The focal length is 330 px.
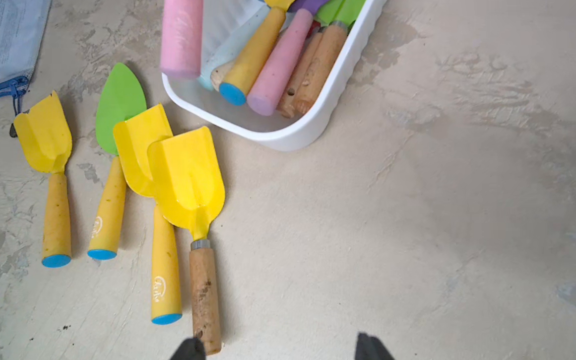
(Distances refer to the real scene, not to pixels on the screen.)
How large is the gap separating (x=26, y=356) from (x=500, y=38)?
54.9 cm

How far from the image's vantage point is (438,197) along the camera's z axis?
0.908 feet

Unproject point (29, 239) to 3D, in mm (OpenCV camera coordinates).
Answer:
(-308, 65, 389)

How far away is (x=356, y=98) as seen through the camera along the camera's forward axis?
12.45 inches

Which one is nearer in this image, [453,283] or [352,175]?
[453,283]

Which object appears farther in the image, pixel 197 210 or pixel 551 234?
pixel 197 210

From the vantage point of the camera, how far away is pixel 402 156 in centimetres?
29.3

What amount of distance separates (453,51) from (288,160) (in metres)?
0.174

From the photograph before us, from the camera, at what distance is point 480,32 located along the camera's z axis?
0.301 m

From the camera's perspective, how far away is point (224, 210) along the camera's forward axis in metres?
0.328

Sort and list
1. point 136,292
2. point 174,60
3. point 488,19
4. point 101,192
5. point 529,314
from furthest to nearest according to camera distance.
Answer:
point 101,192, point 136,292, point 488,19, point 529,314, point 174,60

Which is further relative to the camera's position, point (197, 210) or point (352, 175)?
point (197, 210)

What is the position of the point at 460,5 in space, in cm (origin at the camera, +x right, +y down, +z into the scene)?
(15.9, -15.1, 31.2)

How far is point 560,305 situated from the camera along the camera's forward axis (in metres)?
0.239

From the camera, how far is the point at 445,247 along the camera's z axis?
0.267 metres

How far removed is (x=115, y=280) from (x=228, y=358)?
0.471 ft

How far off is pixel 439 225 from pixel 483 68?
0.134 m

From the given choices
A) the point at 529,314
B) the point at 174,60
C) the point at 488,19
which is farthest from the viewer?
the point at 488,19

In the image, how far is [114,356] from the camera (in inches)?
12.70

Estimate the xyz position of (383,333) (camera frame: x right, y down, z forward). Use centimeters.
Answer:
(7.3, 11.0, 26.4)

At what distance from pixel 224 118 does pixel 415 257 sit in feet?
0.630

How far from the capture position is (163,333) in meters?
0.314

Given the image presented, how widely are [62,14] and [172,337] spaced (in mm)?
457
